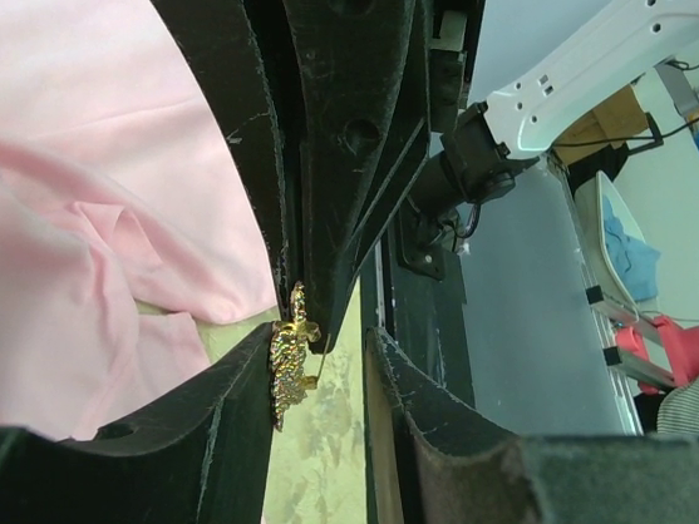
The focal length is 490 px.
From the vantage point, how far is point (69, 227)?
284 millimetres

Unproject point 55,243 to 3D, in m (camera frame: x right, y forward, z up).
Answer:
(-0.156, 0.258, 0.010)

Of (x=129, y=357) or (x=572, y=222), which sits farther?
(x=572, y=222)

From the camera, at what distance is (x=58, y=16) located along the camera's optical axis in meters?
0.347

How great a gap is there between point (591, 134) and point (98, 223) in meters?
0.956

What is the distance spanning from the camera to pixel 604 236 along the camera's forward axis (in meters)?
1.220

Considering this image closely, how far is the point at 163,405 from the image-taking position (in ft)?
0.282

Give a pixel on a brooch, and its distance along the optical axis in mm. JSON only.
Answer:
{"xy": [289, 361], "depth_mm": 137}

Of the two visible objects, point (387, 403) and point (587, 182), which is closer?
point (387, 403)

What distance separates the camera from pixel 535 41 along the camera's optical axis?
73.1cm

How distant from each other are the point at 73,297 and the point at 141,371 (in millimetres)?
58

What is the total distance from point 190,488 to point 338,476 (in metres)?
0.335

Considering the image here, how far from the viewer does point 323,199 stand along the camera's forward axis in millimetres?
122

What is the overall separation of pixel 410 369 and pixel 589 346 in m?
0.791

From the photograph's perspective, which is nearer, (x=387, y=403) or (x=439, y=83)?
(x=387, y=403)

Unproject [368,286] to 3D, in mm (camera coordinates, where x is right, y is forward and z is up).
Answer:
(18, 478, -24)

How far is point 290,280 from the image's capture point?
0.140 metres

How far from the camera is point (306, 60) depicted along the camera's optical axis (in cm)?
9.5
